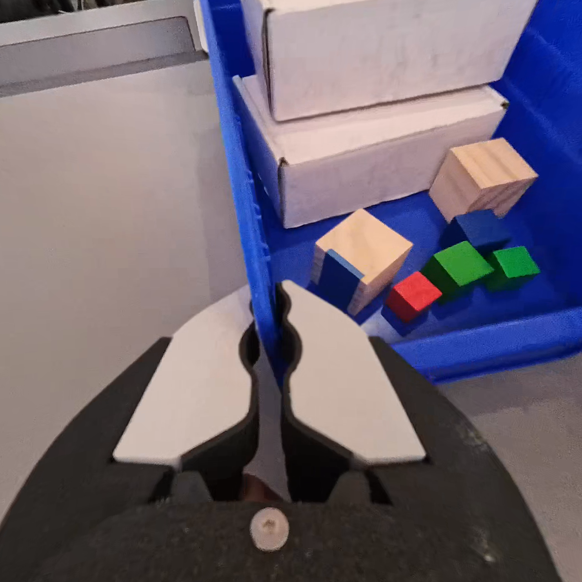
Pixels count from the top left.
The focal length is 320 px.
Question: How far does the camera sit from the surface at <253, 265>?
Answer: 10.9 centimetres

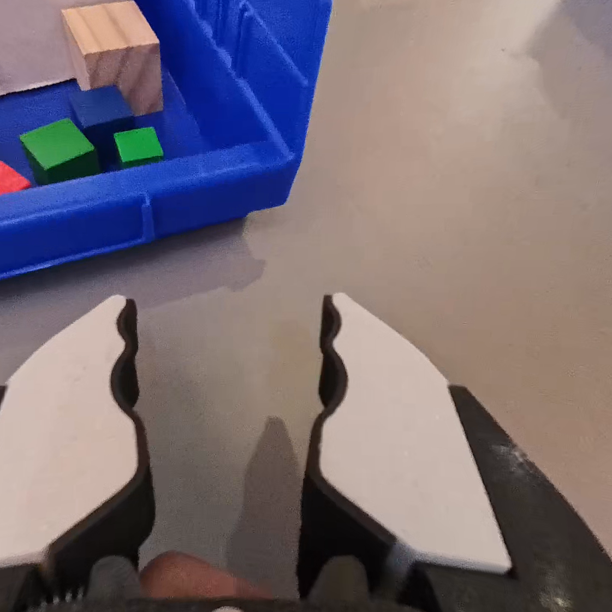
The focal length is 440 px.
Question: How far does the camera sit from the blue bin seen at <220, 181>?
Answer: 17.0 centimetres

